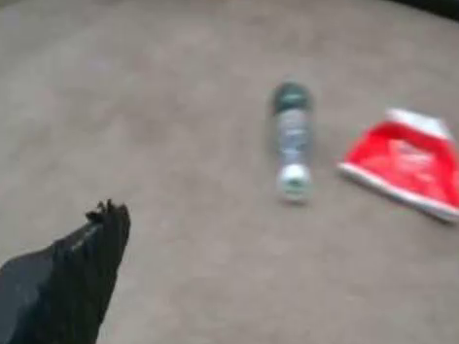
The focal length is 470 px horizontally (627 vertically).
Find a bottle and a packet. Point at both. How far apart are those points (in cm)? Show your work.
Bottle: pixel (292, 139), depth ~ 60.0 cm
Packet: pixel (406, 165), depth ~ 61.8 cm
Gap in the image plane ~ 15.1 cm
Depth gap = 61.8 - 60.0 = 1.8 cm
Straight-line distance = sqrt(gap in the image plane**2 + depth gap**2) = sqrt(15.1**2 + 1.8**2) = 15.2 cm
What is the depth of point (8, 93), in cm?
65.2
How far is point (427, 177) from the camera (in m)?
0.608
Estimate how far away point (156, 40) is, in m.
0.852
